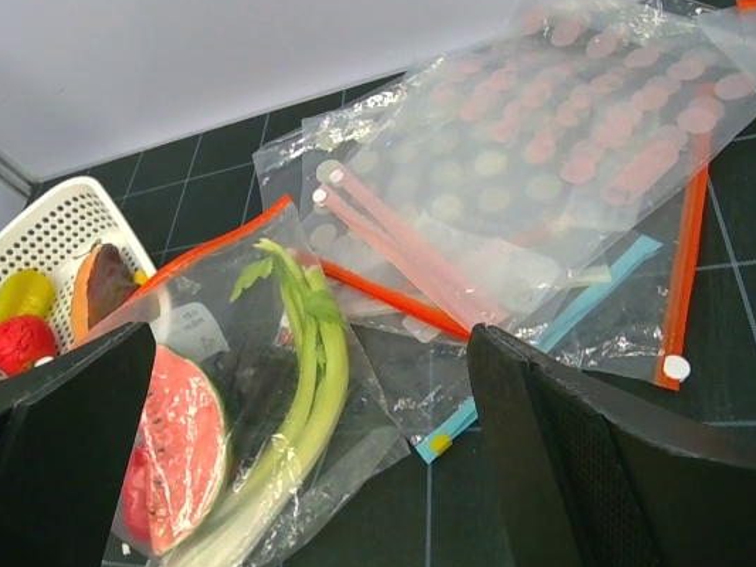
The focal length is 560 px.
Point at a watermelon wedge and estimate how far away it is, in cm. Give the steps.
Location: (182, 424)
Endpoints: (178, 356), (192, 531)
Size in the image = √((192 - 178)² + (531 - 356)²) = 176 px
Actual size ≈ 12.0 cm
Distance from the camera = focal length × actual size / size in the image = 560 × 12.0 / 176 = 38.2 cm
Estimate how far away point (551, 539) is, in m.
0.095
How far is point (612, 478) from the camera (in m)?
0.076
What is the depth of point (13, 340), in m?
0.575
